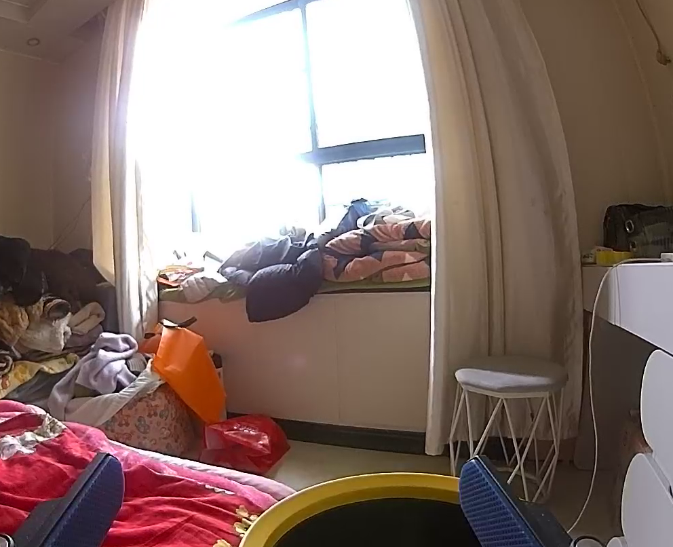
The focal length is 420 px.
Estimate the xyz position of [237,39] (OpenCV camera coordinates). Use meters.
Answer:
(-0.660, -1.745, 2.646)

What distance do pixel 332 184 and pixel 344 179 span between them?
0.078 m

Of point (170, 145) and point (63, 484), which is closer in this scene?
point (63, 484)

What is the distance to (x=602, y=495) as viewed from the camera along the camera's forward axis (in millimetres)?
1013

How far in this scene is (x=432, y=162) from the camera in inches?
50.20

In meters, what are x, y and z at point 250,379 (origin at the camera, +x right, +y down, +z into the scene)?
(-0.382, 0.471, 1.789)

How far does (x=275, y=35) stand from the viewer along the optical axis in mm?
2526

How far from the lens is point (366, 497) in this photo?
1.220ft

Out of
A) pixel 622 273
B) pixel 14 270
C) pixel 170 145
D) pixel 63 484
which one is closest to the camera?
pixel 63 484

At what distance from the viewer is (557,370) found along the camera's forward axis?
108.2 centimetres

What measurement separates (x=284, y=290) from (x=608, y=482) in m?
1.439

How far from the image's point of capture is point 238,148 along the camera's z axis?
8.660ft

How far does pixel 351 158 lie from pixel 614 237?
154.6 cm

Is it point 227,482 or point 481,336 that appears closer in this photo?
point 227,482

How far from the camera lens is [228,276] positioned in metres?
1.878

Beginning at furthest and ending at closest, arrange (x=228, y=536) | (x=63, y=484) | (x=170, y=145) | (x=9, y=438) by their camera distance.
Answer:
1. (x=170, y=145)
2. (x=9, y=438)
3. (x=63, y=484)
4. (x=228, y=536)

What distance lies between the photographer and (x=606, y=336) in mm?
1178

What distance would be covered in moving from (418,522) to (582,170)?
134.3cm

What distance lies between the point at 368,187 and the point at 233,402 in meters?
1.372

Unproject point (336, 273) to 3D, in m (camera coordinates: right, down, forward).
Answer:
(0.001, -0.002, 1.625)

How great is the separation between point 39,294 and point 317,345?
4.213ft

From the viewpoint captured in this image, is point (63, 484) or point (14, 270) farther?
point (14, 270)

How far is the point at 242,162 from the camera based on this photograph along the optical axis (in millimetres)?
2626
